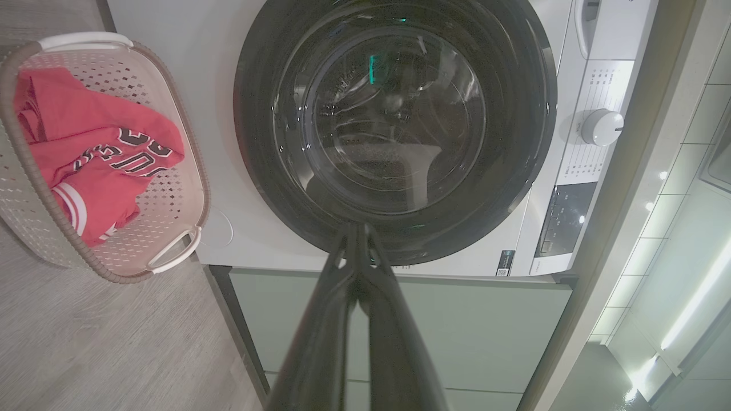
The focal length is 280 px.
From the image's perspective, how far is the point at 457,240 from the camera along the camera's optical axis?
20.12 inches

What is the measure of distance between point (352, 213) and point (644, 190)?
1.727 feet

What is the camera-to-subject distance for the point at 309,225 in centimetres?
53.0

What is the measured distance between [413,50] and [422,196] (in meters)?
0.24

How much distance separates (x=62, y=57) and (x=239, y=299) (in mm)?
591

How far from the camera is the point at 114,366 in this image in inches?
18.97

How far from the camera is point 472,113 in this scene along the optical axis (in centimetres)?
45.0

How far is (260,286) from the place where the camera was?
0.70 metres

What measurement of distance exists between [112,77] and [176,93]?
8.4cm

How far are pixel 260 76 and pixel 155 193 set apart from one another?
288mm

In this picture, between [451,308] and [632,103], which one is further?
[451,308]

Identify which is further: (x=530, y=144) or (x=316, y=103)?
(x=316, y=103)

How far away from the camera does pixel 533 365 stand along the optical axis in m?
0.73

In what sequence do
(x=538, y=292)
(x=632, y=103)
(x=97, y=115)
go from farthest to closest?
(x=538, y=292) > (x=632, y=103) > (x=97, y=115)

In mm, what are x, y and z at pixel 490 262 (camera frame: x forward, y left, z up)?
(575, -256, -95)

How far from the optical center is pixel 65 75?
1.137 ft

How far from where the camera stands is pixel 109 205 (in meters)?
0.41

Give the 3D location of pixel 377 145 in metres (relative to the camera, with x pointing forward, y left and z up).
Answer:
(0.512, -0.021, 0.130)

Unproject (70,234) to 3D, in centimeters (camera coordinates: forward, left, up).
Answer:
(29.5, 32.9, -2.0)

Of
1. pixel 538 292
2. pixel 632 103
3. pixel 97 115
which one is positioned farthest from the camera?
pixel 538 292

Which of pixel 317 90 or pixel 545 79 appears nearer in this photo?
pixel 545 79

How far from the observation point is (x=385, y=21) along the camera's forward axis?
398mm

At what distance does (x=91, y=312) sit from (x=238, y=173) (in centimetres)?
33.9
